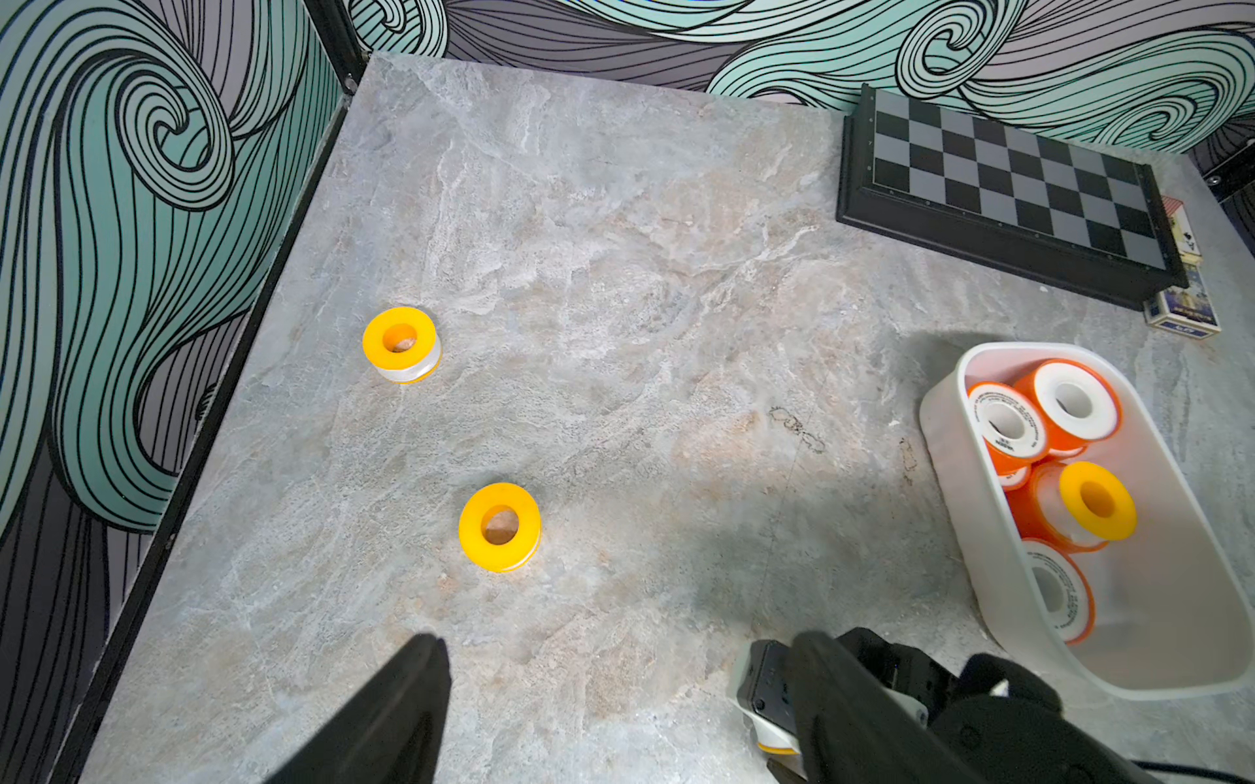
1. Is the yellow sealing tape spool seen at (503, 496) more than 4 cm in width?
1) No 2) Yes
2
